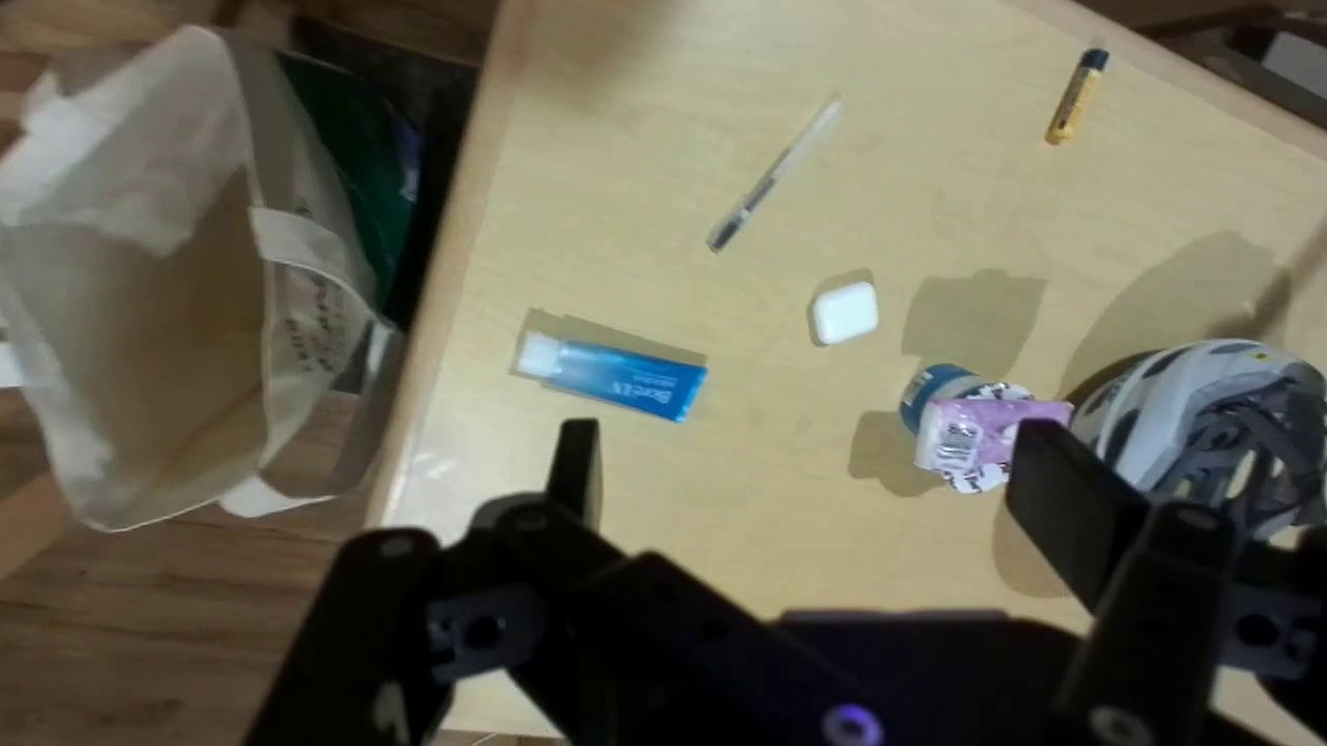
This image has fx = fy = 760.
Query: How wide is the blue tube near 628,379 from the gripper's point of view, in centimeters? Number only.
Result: 4.2
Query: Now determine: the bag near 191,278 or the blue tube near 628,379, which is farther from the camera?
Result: bag
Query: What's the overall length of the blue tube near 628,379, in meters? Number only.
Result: 0.144
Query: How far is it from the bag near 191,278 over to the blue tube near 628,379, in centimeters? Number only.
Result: 43.2
